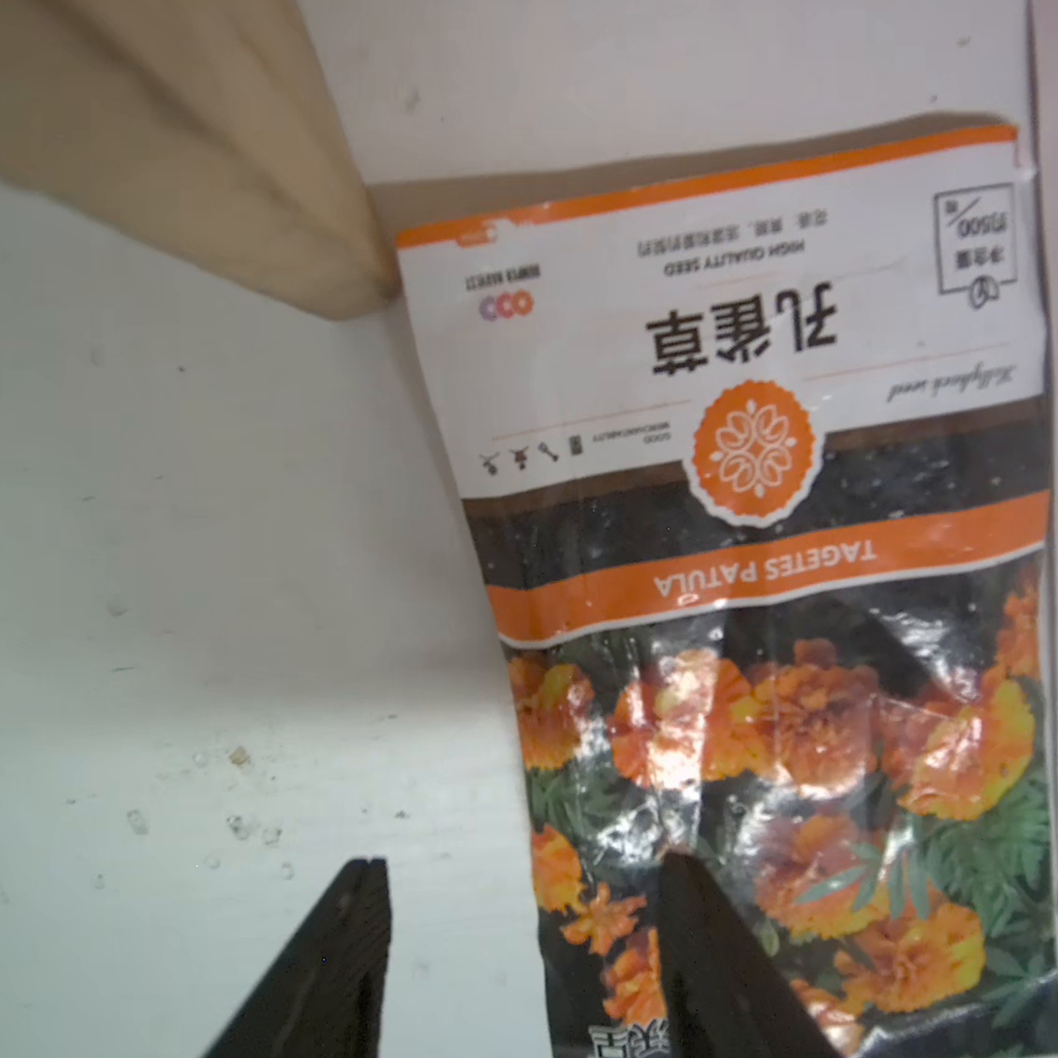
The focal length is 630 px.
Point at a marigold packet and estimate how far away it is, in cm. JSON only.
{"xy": [733, 367], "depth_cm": 11.1}
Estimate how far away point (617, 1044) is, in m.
0.14
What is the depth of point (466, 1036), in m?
0.14
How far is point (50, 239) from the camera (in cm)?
11.4
